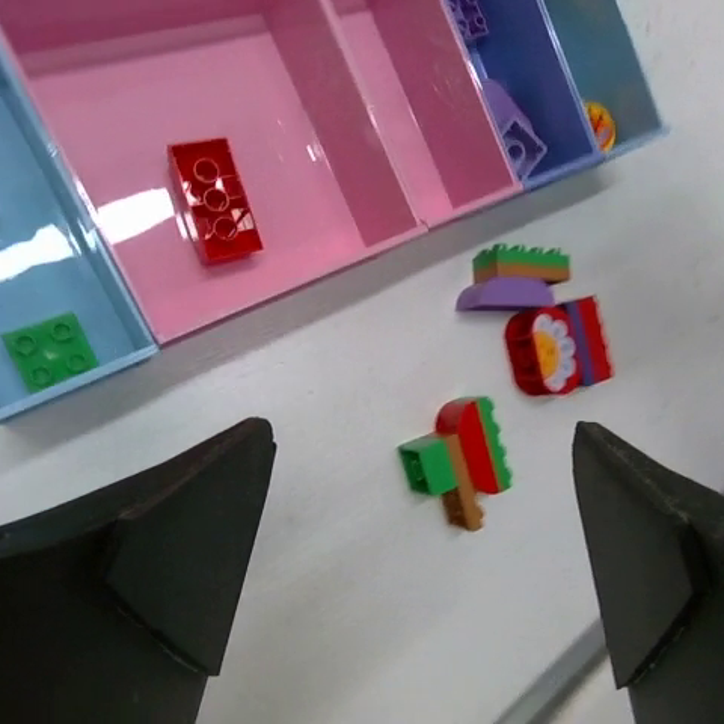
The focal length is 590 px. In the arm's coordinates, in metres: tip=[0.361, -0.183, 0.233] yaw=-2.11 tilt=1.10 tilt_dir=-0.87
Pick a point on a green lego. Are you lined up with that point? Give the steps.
Green lego: at (52, 353)
Spot straight below the gripper: (223, 434)
Gap right in the image ≈ -0.085 m
Gap up in the image ≈ 0.037 m
Image right, in the arm's axes = (cos(yaw), sin(yaw)) = (cos(-2.11), sin(-2.11)) = (-0.513, -0.858)
Image up, in the arm's axes = (-sin(yaw), cos(yaw)) = (0.858, -0.513)
Move = gap right × image right + gap up × image up = -0.085 × (-0.513, -0.858) + 0.037 × (0.858, -0.513) = (0.075, 0.054) m
Target = tip + move = (0.361, -0.183) + (0.075, 0.054) = (0.436, -0.129) m
Length of the move = √(0.075² + 0.054²) = 0.092 m
Lined up (within 0.02 m)? 0.092 ≥ 0.02, so no
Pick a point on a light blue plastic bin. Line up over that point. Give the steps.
Light blue plastic bin: at (41, 264)
Spot straight below the gripper: (223, 434)
Gap right in the image ≈ -0.093 m
Gap up in the image ≈ 0.085 m
Image right, in the arm's axes = (cos(yaw), sin(yaw)) = (cos(-2.11), sin(-2.11)) = (-0.513, -0.858)
Image up, in the arm's axes = (-sin(yaw), cos(yaw)) = (0.858, -0.513)
Move = gap right × image right + gap up × image up = -0.093 × (-0.513, -0.858) + 0.085 × (0.858, -0.513) = (0.121, 0.036) m
Target = tip + move = (0.361, -0.183) + (0.121, 0.036) = (0.482, -0.147) m
Length of the move = √(0.121² + 0.036²) = 0.126 m
Lined up before the move (within 0.02 m)? 0.126 ≥ 0.02, so no
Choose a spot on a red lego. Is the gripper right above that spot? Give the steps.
Red lego: at (222, 230)
Spot straight below the gripper: (223, 434)
Gap right in the image ≈ -0.011 m
Gap up in the image ≈ 0.111 m
Image right, in the arm's axes = (cos(yaw), sin(yaw)) = (cos(-2.11), sin(-2.11)) = (-0.513, -0.858)
Image up, in the arm's axes = (-sin(yaw), cos(yaw)) = (0.858, -0.513)
Move = gap right × image right + gap up × image up = -0.011 × (-0.513, -0.858) + 0.111 × (0.858, -0.513) = (0.101, -0.048) m
Target = tip + move = (0.361, -0.183) + (0.101, -0.048) = (0.462, -0.231) m
Length of the move = √(0.101² + (-0.048)²) = 0.112 m
Lined up (within 0.02 m)? 0.112 ≥ 0.02, so no
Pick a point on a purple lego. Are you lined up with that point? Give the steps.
Purple lego: at (504, 293)
Spot straight below the gripper: (223, 434)
Gap right in the image ≈ 0.171 m
Gap up in the image ≈ 0.096 m
Image right, in the arm's axes = (cos(yaw), sin(yaw)) = (cos(-2.11), sin(-2.11)) = (-0.513, -0.858)
Image up, in the arm's axes = (-sin(yaw), cos(yaw)) = (0.858, -0.513)
Move = gap right × image right + gap up × image up = 0.171 × (-0.513, -0.858) + 0.096 × (0.858, -0.513) = (-0.005, -0.196) m
Target = tip + move = (0.361, -0.183) + (-0.005, -0.196) = (0.356, -0.379) m
Length of the move = √((-0.005)² + (-0.196)²) = 0.196 m
Lined up (within 0.02 m)? 0.196 ≥ 0.02, so no
